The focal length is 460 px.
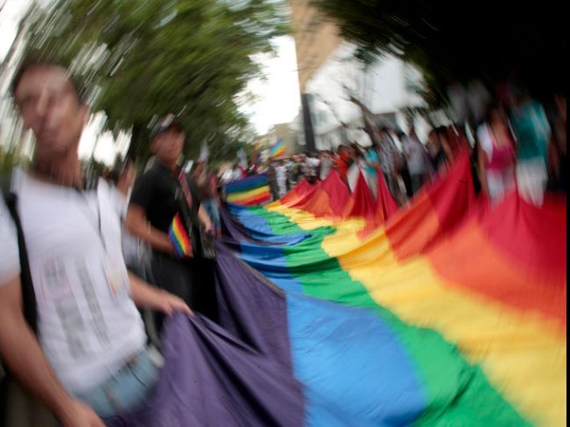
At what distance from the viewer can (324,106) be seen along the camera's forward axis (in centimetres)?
1382

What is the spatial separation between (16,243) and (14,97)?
40 centimetres

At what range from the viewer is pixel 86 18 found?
3.67 meters

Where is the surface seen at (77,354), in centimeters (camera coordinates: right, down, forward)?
(-54, 37, 120)

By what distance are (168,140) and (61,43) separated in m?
0.79

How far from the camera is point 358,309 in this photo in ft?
10.4

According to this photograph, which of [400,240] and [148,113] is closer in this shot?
[400,240]

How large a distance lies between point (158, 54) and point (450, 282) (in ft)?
18.0

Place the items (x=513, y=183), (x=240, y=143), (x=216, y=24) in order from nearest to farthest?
1. (x=513, y=183)
2. (x=216, y=24)
3. (x=240, y=143)

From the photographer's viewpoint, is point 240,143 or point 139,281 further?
point 240,143

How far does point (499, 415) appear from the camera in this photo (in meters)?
1.87

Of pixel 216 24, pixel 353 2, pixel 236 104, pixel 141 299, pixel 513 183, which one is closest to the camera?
pixel 141 299

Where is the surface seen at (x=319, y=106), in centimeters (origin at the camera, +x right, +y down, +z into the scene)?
(125, -391, 1679)

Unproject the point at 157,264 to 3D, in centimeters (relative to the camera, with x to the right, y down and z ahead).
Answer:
(-75, 30, 271)

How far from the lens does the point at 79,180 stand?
1266 mm

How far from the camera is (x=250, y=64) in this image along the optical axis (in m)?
7.90

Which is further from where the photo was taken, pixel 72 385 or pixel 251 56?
pixel 251 56

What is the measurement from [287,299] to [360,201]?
479 cm

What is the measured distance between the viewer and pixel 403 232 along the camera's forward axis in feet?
14.6

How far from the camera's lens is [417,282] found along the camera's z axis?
3.53m

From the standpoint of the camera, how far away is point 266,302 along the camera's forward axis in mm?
3216

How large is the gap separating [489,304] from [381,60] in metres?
3.59

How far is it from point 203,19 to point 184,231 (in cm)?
446
